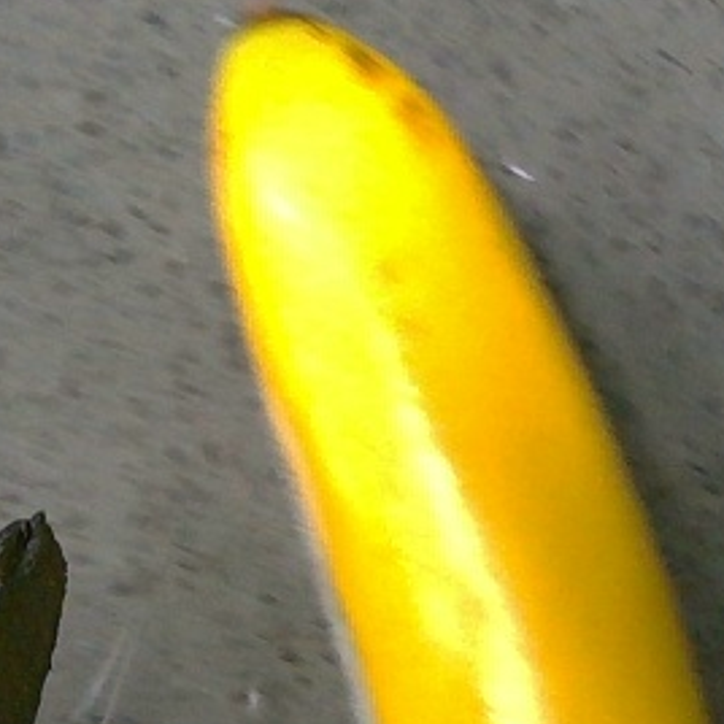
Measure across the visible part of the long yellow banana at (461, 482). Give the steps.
Physical span ≈ 3.5 cm
Edges: (312, 521), (613, 444)
Span in pixels = √((613 - 312)² + (521 - 444)²) = 311 px
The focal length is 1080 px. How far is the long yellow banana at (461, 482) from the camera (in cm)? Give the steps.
Distance = focal length · physical span / span in pixels = 1080 · 3.5 / 311 = 12.2 cm
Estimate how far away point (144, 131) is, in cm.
16.6
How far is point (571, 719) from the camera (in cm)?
10.6
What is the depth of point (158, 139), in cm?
16.5
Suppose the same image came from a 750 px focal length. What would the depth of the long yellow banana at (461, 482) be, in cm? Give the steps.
Distance = focal length · physical span / span in pixels = 750 · 3.5 / 311 = 8.4 cm
